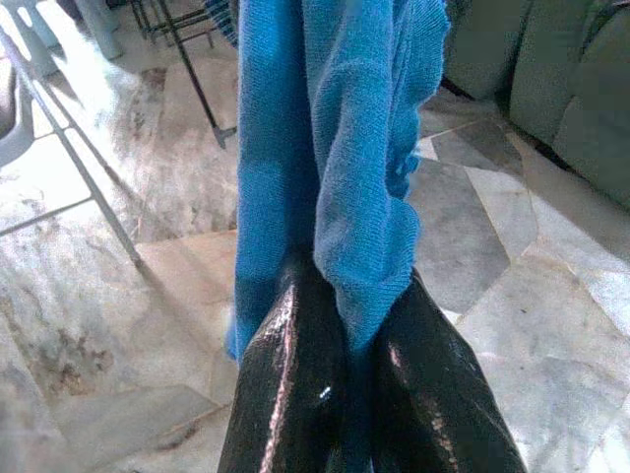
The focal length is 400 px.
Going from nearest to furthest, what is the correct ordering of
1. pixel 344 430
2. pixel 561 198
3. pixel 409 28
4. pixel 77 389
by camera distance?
pixel 344 430
pixel 409 28
pixel 77 389
pixel 561 198

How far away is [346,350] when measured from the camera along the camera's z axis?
0.065 meters

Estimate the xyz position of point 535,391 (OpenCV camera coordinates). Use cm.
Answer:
(41.1, 29.4, 74.5)

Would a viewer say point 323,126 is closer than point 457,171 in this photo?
Yes

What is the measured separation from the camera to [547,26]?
2.868 ft

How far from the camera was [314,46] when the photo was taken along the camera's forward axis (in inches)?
3.31

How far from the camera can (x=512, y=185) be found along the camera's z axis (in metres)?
1.023

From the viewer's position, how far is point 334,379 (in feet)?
0.187

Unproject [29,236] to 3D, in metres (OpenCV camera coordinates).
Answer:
(-0.750, 0.000, 1.022)

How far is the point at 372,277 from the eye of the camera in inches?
2.46

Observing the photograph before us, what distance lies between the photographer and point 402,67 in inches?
3.65

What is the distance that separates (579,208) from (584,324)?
1.015 ft

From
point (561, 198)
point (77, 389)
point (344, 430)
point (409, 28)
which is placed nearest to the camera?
point (344, 430)

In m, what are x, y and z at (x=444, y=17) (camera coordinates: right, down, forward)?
(0.030, -0.053, 0.095)

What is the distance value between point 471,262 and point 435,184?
0.242m

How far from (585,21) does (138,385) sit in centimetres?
116.3

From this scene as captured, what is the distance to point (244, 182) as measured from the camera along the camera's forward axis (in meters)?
0.100

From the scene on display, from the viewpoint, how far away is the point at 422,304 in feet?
0.214

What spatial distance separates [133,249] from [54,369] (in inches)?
11.69

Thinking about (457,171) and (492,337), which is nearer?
(492,337)

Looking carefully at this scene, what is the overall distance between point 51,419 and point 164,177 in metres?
0.633

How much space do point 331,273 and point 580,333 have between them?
3.071 feet

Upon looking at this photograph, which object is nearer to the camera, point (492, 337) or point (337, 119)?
point (337, 119)
